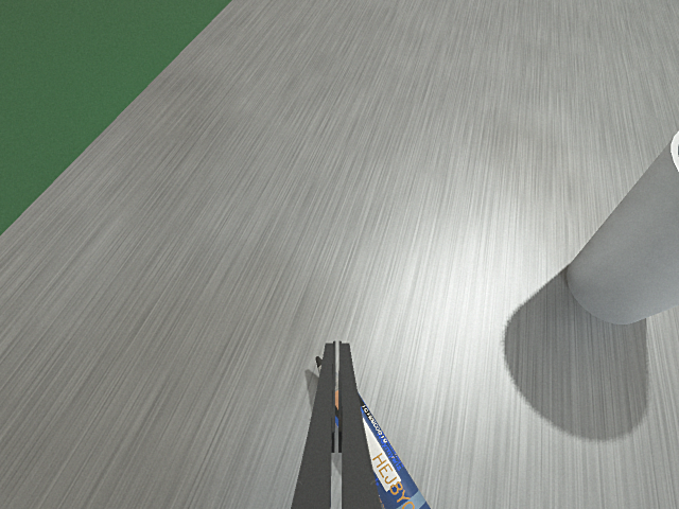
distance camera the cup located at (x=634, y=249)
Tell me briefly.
20.3 cm from the camera.
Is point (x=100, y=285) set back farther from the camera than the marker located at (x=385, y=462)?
Yep.
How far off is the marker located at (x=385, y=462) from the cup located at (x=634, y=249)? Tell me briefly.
Estimated: 16.3 cm.
